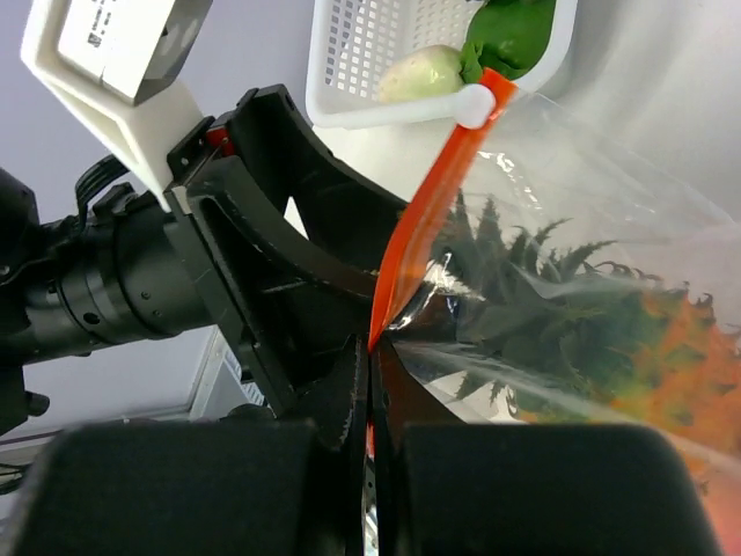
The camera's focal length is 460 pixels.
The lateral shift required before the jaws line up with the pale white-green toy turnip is 49 millimeters right.
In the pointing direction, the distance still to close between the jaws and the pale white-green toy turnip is 307 millimeters.
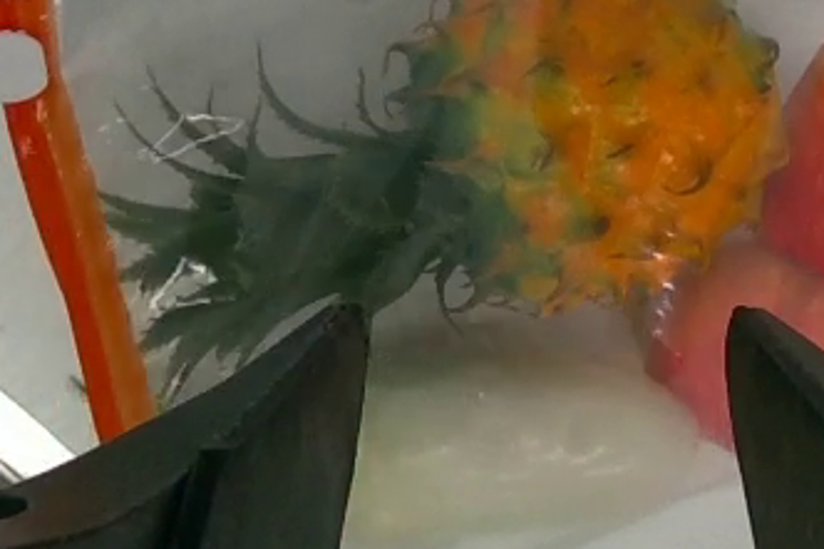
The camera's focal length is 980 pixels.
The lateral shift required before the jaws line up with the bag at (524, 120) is 5 millimeters left.
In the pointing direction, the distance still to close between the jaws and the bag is 94 millimeters.
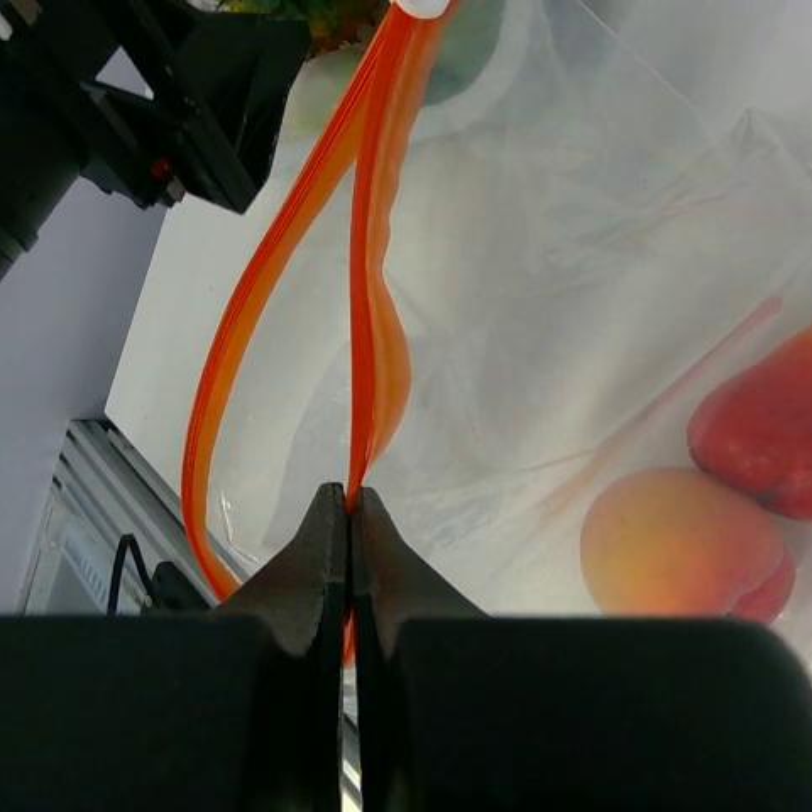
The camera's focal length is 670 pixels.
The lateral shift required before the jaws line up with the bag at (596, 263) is 126 millimeters right.
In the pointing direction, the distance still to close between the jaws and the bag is 196 millimeters.
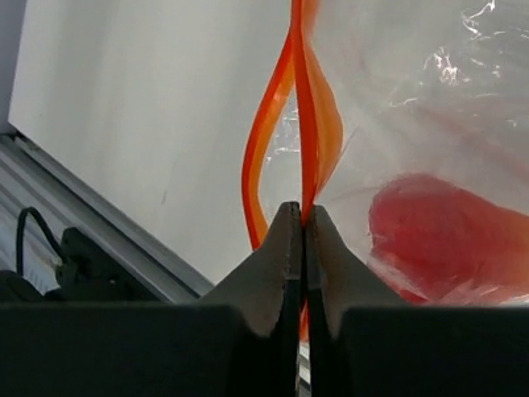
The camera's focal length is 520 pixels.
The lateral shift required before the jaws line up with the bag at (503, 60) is 114 millimeters right.
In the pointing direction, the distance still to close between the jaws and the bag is 149 millimeters.
